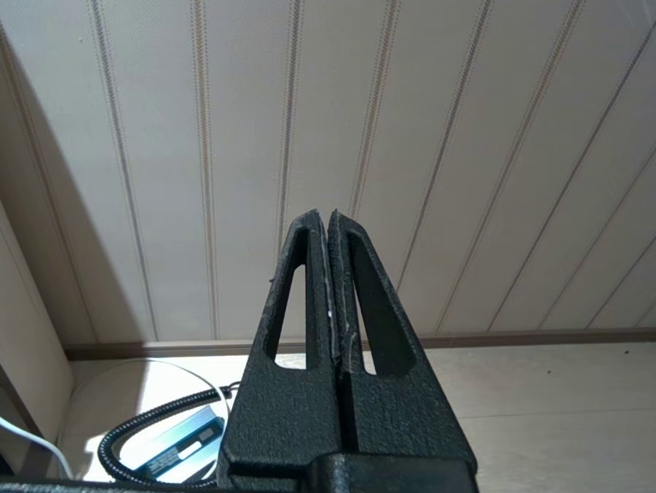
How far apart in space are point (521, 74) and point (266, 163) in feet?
1.218

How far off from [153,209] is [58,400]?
0.412 meters

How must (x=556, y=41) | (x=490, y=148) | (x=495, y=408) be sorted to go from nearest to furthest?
(x=556, y=41), (x=490, y=148), (x=495, y=408)

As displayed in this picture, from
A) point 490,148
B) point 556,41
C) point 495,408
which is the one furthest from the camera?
point 495,408

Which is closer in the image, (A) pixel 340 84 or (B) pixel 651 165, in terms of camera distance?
(A) pixel 340 84

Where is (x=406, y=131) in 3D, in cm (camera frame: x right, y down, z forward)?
(11.2, -16.7, 69.3)

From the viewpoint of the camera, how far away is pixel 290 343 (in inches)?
37.48

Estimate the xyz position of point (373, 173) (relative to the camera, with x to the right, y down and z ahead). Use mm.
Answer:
(68, -114, 736)

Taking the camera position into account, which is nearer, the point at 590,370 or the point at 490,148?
the point at 490,148

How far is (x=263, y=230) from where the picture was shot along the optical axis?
2.596ft

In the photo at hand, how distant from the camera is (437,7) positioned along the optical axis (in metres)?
0.580

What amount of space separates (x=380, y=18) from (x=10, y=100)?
1.652 feet

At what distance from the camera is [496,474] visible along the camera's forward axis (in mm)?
814

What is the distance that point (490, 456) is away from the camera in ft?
2.746

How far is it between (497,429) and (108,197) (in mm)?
784

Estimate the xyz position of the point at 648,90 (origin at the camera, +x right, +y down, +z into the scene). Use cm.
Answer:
(43.7, -21.4, 68.1)

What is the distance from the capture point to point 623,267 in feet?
3.005

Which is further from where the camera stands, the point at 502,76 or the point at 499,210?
the point at 499,210

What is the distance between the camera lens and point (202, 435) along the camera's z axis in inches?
31.75

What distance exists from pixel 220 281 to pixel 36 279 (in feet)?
1.118

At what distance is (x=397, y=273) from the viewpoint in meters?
0.887

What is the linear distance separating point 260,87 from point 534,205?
48.6cm

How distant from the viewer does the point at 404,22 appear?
58.8 centimetres
